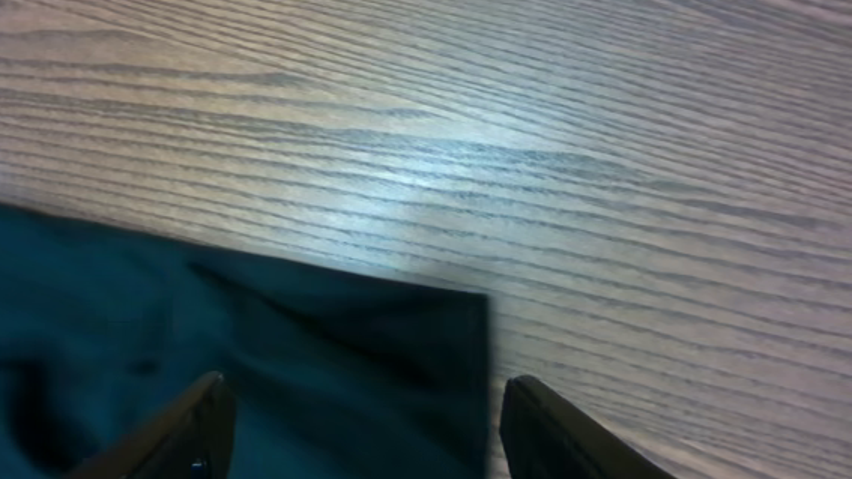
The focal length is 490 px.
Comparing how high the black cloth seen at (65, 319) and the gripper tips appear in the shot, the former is higher.
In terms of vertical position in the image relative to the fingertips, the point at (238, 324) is further up.
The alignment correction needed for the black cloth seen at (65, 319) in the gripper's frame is 17.4 centimeters to the left and 9.5 centimeters down.
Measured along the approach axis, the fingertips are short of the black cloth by 15.6 centimeters.
